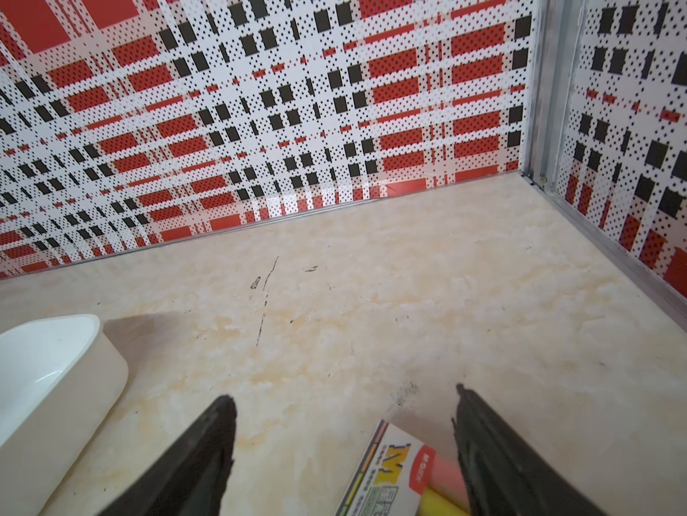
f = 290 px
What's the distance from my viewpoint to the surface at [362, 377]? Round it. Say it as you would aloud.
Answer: twenty-four centimetres
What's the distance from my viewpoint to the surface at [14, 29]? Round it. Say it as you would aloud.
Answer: forty centimetres
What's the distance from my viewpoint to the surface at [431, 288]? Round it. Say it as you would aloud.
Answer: twenty-nine centimetres
